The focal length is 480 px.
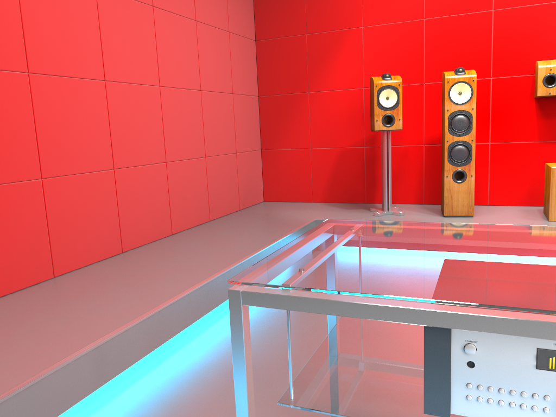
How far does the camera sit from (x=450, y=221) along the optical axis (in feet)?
10.9

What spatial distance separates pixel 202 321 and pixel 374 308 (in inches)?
72.5

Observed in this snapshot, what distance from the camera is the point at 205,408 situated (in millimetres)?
1655

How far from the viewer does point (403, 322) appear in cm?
69

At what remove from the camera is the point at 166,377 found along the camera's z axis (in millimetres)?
1882

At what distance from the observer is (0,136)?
7.01 feet

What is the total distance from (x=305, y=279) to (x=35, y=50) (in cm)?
212

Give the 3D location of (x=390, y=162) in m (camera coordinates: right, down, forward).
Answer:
(0.85, -0.35, 3.65)

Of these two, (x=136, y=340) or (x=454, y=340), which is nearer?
(x=454, y=340)

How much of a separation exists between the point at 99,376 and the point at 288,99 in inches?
129

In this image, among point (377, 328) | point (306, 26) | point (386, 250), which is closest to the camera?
point (386, 250)

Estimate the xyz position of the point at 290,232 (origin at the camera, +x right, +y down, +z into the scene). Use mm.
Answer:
(81, 161, 3210)

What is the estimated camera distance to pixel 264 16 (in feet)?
14.3

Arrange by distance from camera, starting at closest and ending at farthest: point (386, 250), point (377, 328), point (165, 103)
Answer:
1. point (386, 250)
2. point (377, 328)
3. point (165, 103)

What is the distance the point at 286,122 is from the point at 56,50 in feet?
7.77

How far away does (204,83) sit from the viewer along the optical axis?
3.66 meters

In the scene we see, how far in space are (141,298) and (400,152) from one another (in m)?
2.74

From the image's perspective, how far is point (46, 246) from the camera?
2.38 metres

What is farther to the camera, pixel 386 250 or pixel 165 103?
pixel 165 103

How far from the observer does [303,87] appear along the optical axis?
4333 millimetres

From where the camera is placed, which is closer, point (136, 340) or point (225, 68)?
point (136, 340)

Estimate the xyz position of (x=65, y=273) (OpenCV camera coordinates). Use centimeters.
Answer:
(-110, 34, 249)

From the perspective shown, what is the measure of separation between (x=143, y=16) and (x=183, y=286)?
5.92 ft
